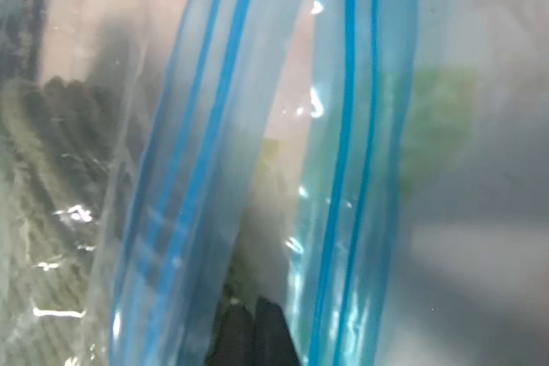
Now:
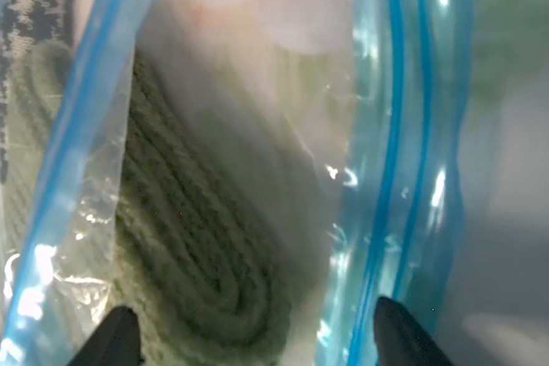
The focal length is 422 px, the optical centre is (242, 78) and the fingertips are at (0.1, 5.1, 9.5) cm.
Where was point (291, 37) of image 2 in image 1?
[251, 121]
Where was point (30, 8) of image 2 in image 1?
out of view
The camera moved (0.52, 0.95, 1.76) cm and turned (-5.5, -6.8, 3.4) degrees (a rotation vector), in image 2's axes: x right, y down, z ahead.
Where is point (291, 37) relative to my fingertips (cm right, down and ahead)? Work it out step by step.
In image 1: (251, 121)
Lens distortion: small, but non-square pixels can throw off triangulation
Depth by eye ≈ 11.7 cm
Right of the camera = (x - centre x) · depth / focal length = (291 - 242) · 11.7 / 422 = 1.4 cm
Down from the camera = (y - centre y) · depth / focal length = (37 - 78) · 11.7 / 422 = -1.1 cm
From the fingertips = (right, down, depth) - fingertips = (1.4, -1.1, 11.7) - (0.1, 5.1, 9.5) = (1.3, -6.2, 2.2) cm
Between the fingers? no
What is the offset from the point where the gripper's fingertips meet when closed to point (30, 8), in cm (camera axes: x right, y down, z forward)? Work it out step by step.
In image 1: out of view, so can't triangulate
Depth by eye ≈ 21.7 cm
Right of the camera ≈ -10.9 cm
Down from the camera ≈ -3.4 cm
From the fingertips = (right, down, depth) - fingertips = (-10.9, -3.4, 21.7) - (0.1, 5.1, 9.5) = (-11.0, -8.5, 12.2) cm
Between the fingers? no
